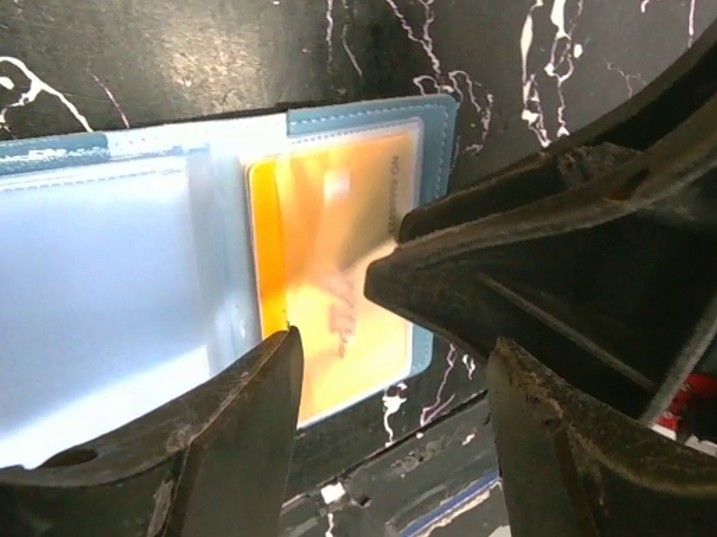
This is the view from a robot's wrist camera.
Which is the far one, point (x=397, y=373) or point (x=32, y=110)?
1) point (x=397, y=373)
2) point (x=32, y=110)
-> 1
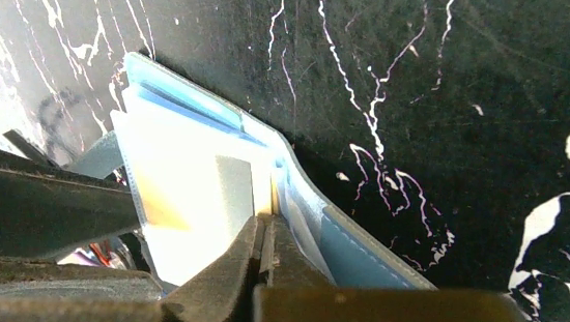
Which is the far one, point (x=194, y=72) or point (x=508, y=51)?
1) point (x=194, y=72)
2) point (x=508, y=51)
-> 1
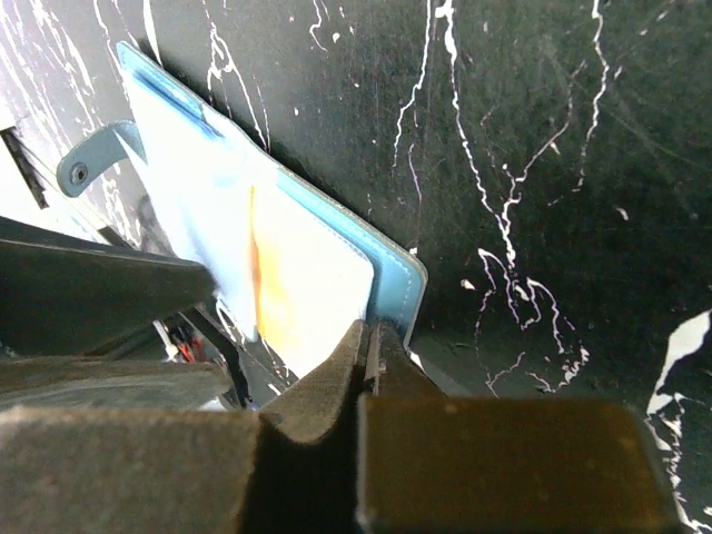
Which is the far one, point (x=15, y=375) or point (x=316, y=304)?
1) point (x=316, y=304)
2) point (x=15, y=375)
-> 1
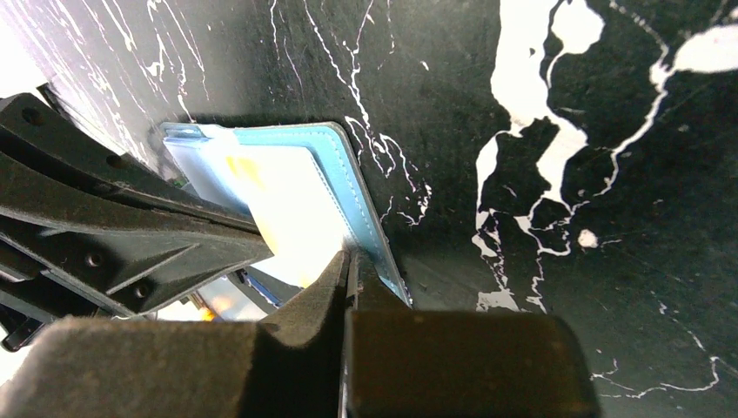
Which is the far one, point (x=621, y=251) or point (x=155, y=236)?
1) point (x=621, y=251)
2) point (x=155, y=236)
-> 2
